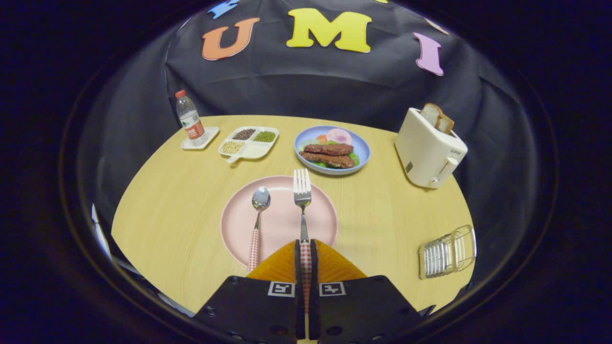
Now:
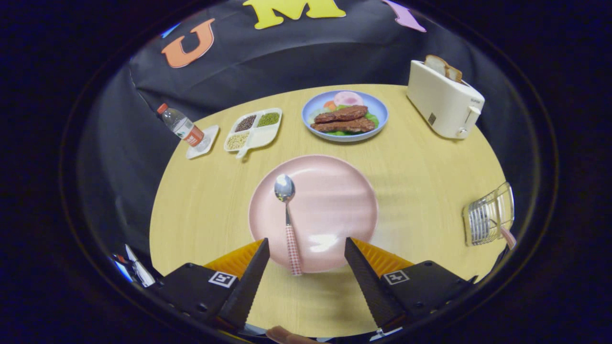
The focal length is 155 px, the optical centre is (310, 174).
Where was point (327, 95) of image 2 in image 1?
[322, 129]
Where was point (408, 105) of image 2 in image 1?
[391, 151]
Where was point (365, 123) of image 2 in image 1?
[346, 161]
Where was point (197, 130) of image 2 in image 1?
[200, 125]
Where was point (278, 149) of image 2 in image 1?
[265, 165]
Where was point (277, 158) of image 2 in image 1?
[261, 172]
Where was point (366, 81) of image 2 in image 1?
[362, 122]
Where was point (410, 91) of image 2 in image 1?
[398, 138]
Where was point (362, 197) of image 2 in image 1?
[326, 222]
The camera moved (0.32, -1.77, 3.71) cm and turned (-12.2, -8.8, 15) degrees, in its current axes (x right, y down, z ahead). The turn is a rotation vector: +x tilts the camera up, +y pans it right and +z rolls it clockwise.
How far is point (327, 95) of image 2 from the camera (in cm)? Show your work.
In image 1: (322, 129)
Lens distortion: too large to triangulate
Depth ≈ 37.9 cm
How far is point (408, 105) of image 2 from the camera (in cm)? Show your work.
In image 1: (391, 151)
Lens distortion: too large to triangulate
Depth ≈ 34.6 cm
